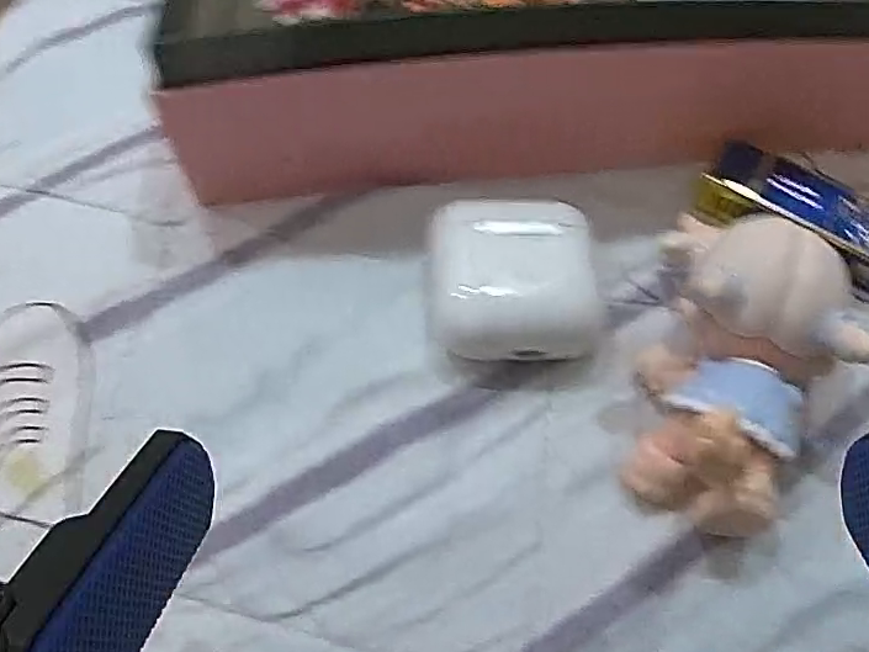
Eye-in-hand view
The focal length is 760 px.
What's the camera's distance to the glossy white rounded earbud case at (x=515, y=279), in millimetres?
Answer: 175 mm
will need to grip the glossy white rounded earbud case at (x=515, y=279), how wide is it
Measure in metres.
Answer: 0.041 m
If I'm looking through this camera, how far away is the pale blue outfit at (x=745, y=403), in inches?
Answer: 6.1 in
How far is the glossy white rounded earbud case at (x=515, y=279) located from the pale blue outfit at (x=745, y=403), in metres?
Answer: 0.059 m
